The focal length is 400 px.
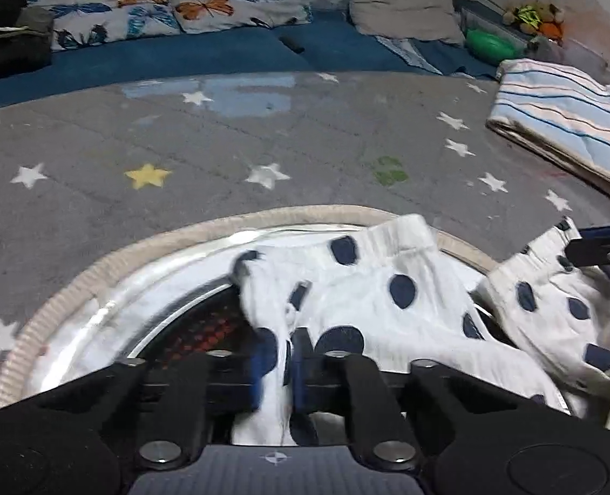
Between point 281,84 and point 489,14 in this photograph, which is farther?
point 489,14

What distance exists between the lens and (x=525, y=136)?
35.5cm

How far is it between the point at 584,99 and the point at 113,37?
1.39 metres

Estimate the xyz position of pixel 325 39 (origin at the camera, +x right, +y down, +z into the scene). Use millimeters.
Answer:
(89, -815, 1434)

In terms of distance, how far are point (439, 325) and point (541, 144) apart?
28.5 cm

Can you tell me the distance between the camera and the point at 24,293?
0.533 feet

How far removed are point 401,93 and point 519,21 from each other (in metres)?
1.85

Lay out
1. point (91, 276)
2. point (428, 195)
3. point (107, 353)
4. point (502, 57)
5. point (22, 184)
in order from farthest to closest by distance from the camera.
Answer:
point (502, 57) > point (428, 195) > point (22, 184) > point (91, 276) > point (107, 353)

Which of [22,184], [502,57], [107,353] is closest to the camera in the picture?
[107,353]

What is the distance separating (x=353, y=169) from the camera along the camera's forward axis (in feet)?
0.89

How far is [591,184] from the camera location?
0.34 m

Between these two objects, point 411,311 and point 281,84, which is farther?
point 281,84

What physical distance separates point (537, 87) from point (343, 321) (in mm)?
423

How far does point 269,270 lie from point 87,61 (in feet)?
4.07

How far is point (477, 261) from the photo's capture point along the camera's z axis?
23.3cm

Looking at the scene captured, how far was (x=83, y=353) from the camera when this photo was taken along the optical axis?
0.15m

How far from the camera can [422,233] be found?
218mm

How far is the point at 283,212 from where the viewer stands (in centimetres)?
23.1

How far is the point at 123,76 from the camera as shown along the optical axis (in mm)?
990

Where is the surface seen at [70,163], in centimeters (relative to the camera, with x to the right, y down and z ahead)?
(-15.5, -5.6, 23.1)

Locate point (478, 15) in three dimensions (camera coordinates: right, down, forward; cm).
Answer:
(93.7, -121.4, 173.5)

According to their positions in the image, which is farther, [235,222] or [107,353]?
[235,222]

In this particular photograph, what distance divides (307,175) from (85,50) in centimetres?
128.1
